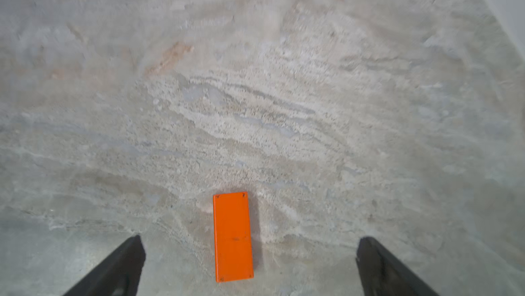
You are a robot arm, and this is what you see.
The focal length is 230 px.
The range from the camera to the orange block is 177 mm.
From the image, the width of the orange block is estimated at 28 mm.
